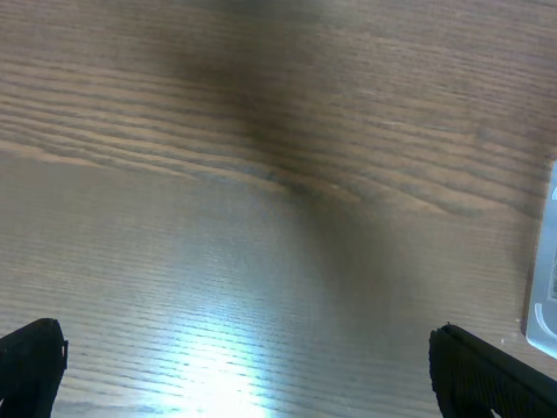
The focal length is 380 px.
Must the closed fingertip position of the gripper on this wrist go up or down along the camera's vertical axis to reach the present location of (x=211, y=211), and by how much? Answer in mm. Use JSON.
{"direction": "up", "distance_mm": 31}

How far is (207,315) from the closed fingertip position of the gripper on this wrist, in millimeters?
221

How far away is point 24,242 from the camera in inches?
11.31

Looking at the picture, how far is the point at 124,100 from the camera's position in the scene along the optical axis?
301 mm

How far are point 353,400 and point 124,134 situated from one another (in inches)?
11.41

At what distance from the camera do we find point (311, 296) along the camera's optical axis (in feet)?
1.03

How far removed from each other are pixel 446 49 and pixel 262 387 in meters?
0.33

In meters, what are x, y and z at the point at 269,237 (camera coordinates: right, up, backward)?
(-0.008, -0.023, -0.312)

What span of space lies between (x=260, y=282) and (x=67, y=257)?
158 mm

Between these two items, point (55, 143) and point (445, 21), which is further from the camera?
point (445, 21)

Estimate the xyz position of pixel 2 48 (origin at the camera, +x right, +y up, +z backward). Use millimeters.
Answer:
(-227, 133, -290)

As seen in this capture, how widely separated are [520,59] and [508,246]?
16.4cm

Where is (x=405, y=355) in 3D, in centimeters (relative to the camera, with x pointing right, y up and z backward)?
(10.6, -12.3, -32.3)

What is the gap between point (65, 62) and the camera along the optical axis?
0.972ft

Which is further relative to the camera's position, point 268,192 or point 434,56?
point 434,56

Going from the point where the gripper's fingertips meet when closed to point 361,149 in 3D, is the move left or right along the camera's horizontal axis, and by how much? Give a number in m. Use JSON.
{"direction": "right", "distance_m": 0.078}

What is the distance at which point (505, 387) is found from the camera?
7.2 cm

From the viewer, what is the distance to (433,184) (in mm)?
331

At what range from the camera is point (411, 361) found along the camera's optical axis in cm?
32.4

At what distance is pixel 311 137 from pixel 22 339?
10.71 inches

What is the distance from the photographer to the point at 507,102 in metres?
0.34

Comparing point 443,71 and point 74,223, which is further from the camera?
point 443,71

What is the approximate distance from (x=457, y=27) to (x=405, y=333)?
26.8 centimetres

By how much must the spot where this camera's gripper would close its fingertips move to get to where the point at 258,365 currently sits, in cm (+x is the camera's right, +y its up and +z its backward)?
(-0.8, -9.4, -21.3)

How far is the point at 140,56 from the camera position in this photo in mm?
304
